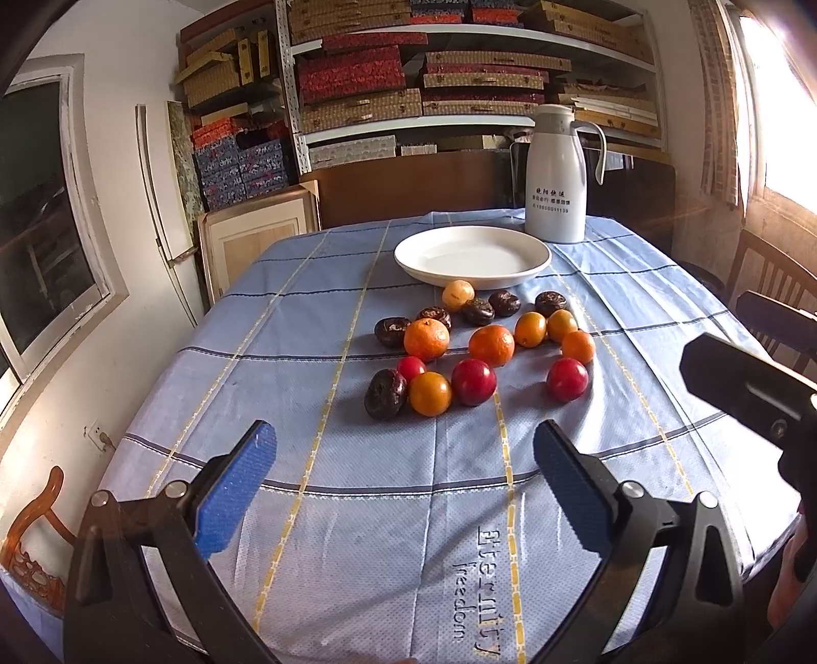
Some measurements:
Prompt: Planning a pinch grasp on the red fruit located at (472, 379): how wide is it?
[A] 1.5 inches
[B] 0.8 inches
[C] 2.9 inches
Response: A

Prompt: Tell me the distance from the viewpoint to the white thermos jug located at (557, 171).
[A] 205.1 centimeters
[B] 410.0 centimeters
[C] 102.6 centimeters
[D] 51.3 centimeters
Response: D

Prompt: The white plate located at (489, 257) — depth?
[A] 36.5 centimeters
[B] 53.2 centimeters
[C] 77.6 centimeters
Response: B

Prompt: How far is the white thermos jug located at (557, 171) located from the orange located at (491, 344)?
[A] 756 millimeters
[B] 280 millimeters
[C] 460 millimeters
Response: C

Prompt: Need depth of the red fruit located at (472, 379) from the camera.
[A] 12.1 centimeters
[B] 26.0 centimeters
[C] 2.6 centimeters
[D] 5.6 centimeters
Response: B

